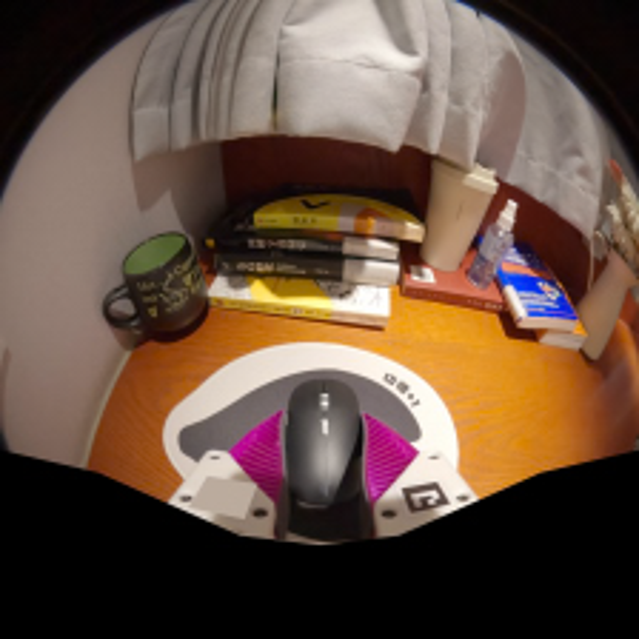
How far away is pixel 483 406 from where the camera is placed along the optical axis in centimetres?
20.7

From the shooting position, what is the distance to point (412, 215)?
0.921ft

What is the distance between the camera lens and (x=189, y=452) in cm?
17.2

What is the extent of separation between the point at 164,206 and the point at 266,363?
0.817 feet

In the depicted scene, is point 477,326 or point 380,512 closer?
point 380,512

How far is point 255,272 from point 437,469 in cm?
27.3

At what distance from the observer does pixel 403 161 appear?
0.325 metres

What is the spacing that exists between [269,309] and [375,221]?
0.157m

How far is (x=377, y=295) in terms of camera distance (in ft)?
0.902

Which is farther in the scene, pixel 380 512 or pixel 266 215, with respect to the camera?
pixel 266 215

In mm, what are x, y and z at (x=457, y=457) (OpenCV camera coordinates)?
(125, 127, 174)

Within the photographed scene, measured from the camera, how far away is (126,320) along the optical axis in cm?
21.2

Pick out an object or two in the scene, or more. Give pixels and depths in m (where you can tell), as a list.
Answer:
- small bottle [503, 235]: 0.238 m
- wooden desk [486, 386]: 0.224 m
- blue box [543, 298]
- green mug [158, 280]: 0.196 m
- grey curtain [315, 72]
- round grey mouse mat [258, 380]: 0.227 m

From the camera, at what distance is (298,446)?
115 millimetres

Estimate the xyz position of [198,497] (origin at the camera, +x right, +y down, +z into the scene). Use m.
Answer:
(-0.043, 0.063, 0.062)

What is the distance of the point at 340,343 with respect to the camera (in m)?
0.262

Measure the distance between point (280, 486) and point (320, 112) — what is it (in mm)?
210

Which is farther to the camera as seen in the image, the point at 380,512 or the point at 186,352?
the point at 186,352
